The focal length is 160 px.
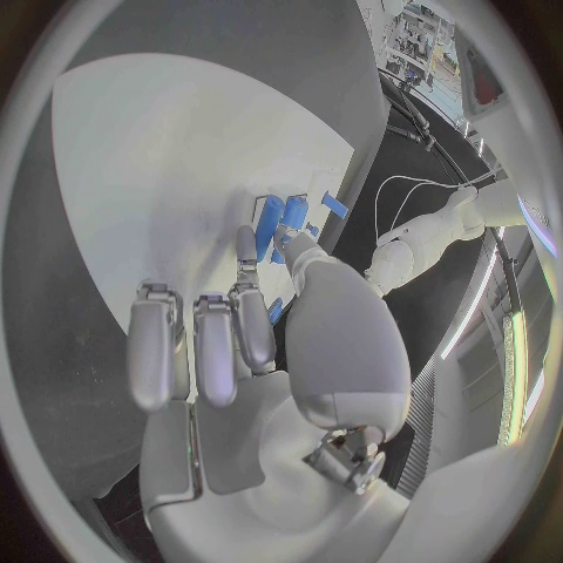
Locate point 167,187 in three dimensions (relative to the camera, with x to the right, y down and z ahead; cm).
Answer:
(-5.9, -4.1, 6.9)

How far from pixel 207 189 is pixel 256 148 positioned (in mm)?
45

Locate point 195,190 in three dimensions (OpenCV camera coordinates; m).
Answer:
(-0.050, -0.045, 0.084)

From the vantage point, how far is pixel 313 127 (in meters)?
0.138

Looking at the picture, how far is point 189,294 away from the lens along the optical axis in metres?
0.128

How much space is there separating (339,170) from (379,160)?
486 millimetres

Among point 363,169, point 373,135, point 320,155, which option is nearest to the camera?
point 320,155

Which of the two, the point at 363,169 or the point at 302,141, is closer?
the point at 302,141

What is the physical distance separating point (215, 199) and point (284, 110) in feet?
0.265

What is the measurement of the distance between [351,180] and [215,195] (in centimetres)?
41.1

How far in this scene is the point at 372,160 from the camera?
1.615ft

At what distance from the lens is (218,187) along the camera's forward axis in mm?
97

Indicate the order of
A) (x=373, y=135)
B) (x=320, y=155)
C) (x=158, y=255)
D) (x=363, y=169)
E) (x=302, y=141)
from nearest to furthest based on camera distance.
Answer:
(x=158, y=255) < (x=302, y=141) < (x=320, y=155) < (x=373, y=135) < (x=363, y=169)

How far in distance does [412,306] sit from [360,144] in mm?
863

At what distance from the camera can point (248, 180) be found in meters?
0.114

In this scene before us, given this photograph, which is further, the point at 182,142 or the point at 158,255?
the point at 158,255

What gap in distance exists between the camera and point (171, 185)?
0.071m

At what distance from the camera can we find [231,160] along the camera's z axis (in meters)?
0.093

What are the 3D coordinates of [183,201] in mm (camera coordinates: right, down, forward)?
(-56, -39, 81)

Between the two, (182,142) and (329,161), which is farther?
(329,161)

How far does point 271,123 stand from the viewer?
9.9 centimetres

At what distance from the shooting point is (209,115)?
0.211 feet

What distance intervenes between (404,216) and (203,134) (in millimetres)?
766
